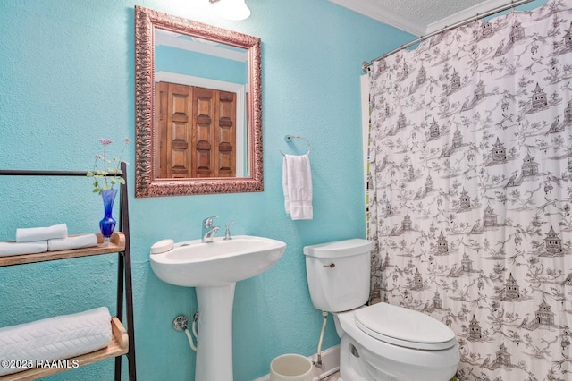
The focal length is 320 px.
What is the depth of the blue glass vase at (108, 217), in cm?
113.1
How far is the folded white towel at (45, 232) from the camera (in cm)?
97.2
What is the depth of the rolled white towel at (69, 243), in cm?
100.0
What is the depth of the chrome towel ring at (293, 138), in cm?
188.8
